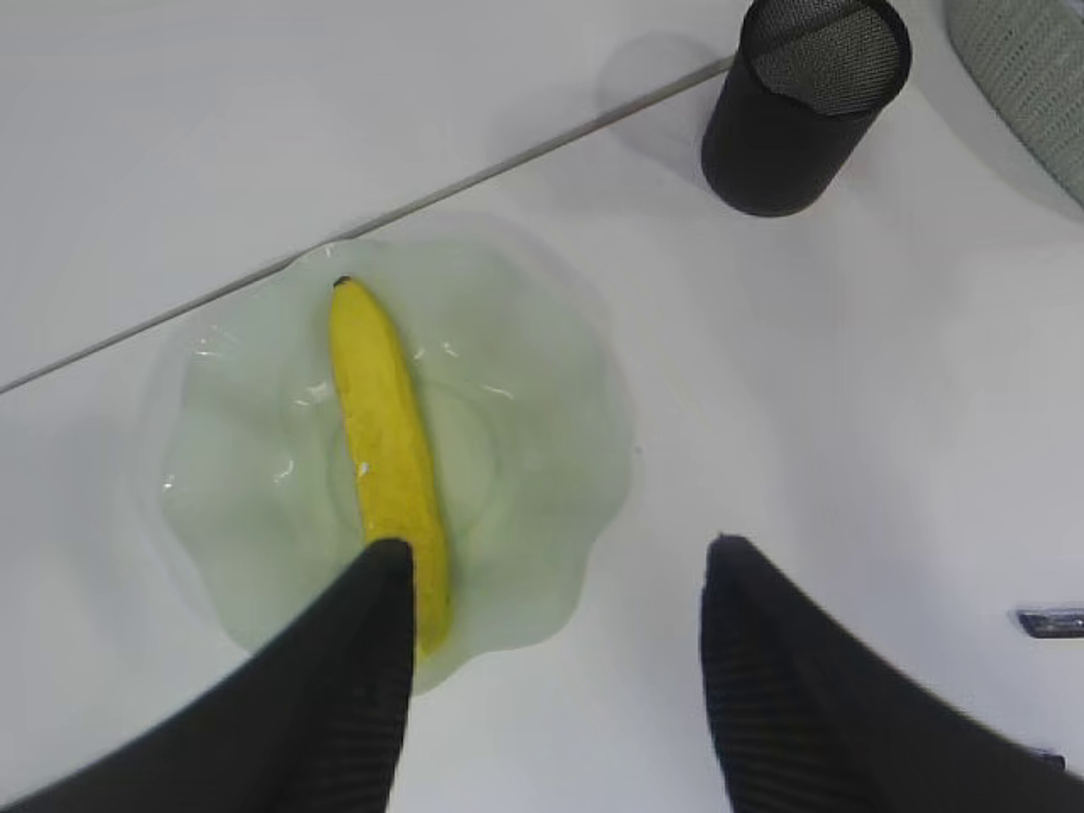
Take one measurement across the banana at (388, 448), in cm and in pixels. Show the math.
Real size ≈ 18.0 cm
Edge pixels: (357, 284), (427, 653)
Size in the image = √((427 − 357)² + (653 − 284)²) = 376 px
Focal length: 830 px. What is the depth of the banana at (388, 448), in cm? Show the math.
Depth = focal length × real size ÷ size in the image = 830 × 18.0 ÷ 376 = 39.7 cm
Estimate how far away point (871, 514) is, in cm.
45.0
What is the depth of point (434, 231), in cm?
48.7
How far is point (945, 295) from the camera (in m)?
0.486
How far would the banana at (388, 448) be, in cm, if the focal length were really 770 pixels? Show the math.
Depth = focal length × real size ÷ size in the image = 770 × 18.0 ÷ 376 = 36.9 cm
